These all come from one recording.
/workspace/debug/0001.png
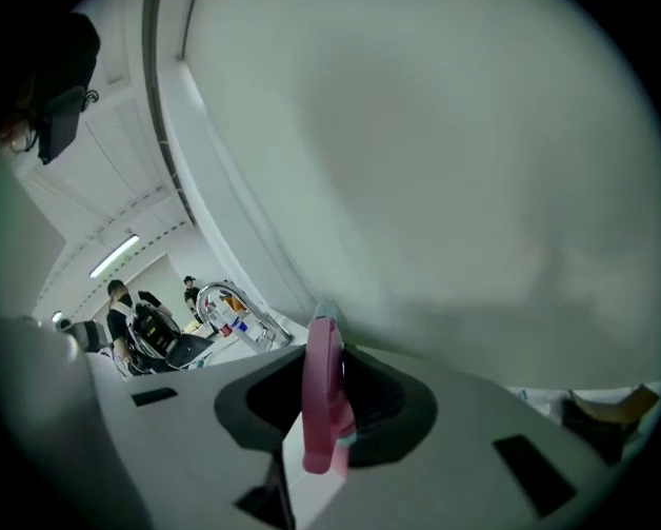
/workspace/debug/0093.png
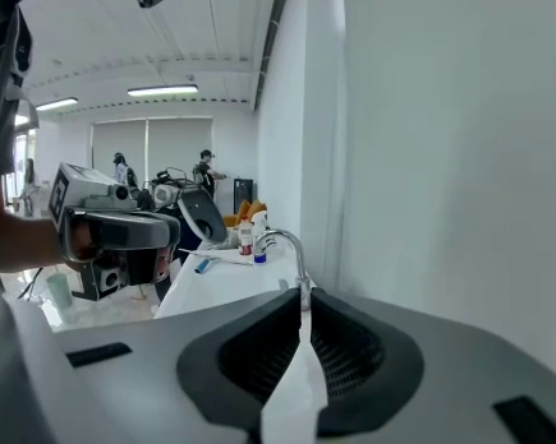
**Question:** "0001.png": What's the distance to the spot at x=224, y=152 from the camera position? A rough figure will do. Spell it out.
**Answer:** twenty-one inches

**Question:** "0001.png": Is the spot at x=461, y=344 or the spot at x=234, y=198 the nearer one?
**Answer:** the spot at x=461, y=344

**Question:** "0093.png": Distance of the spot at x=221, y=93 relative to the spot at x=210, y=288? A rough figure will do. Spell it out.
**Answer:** one hundred fifty-six inches

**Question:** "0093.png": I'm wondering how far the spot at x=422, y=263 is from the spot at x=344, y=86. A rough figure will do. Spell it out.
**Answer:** twenty-nine inches

